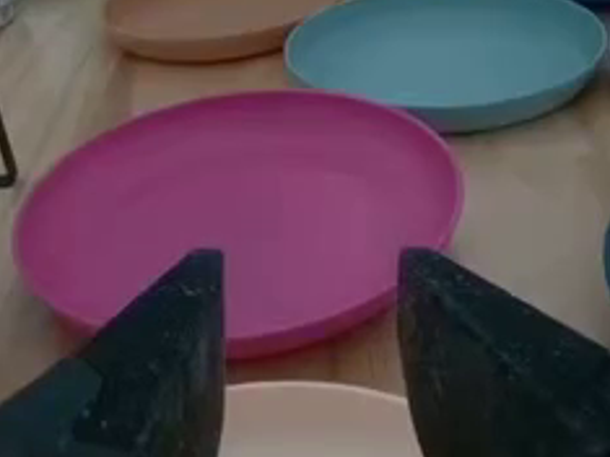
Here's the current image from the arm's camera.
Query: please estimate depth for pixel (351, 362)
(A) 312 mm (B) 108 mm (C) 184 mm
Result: (A) 312 mm
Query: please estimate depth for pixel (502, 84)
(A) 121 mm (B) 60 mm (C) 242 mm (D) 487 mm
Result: (D) 487 mm
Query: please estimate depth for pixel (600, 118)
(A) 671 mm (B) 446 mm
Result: (B) 446 mm
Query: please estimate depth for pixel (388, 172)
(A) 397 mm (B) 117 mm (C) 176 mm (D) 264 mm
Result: (A) 397 mm
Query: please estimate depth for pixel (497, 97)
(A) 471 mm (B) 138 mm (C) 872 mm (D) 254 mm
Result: (A) 471 mm
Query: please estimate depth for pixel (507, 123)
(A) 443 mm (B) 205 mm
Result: (A) 443 mm
